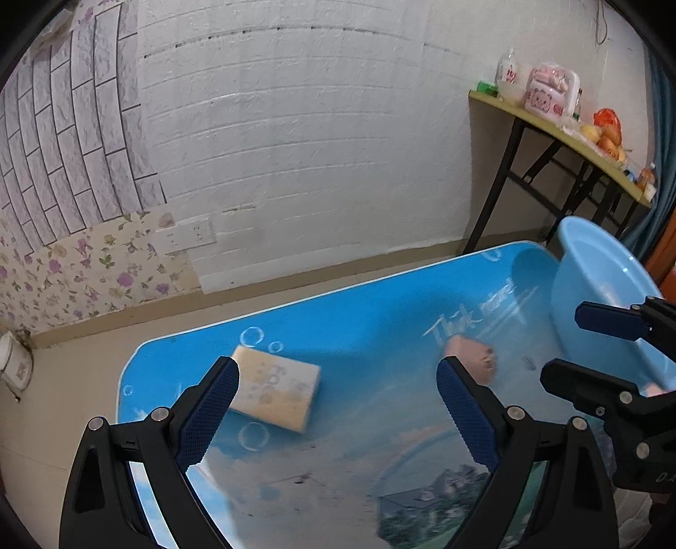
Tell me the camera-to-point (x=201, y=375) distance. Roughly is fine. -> 18 cm
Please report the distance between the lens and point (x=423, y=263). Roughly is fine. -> 109 cm
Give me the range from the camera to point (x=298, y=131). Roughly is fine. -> 55 cm
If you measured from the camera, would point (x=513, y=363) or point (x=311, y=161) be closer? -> Point (x=513, y=363)
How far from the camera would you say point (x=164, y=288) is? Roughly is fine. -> 75 cm
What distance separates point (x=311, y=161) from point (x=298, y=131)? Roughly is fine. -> 10 cm
